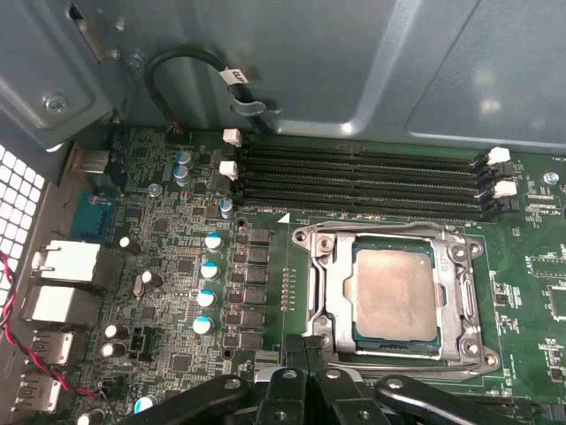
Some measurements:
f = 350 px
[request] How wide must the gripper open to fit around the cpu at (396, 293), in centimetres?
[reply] About 4.3 centimetres across.
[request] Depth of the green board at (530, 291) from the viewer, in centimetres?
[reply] It's about 18.1 centimetres away.
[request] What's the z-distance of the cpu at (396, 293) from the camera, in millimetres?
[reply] About 170 millimetres from the camera.
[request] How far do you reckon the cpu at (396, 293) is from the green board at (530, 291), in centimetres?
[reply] That's roughly 7.4 centimetres.
